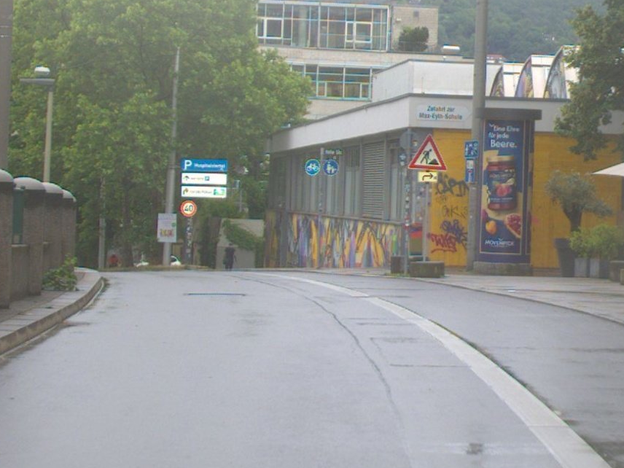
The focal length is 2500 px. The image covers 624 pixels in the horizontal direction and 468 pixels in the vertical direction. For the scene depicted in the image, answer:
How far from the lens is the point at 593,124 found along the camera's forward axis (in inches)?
2438

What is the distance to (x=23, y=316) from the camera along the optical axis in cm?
2296

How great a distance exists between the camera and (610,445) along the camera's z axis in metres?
13.4

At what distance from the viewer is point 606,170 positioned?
56.3 m

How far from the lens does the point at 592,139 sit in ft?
204

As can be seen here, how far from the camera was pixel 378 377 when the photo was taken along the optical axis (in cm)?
1791

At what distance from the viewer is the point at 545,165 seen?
203 feet

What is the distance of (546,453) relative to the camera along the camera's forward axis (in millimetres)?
12703

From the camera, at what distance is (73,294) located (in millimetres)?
29083
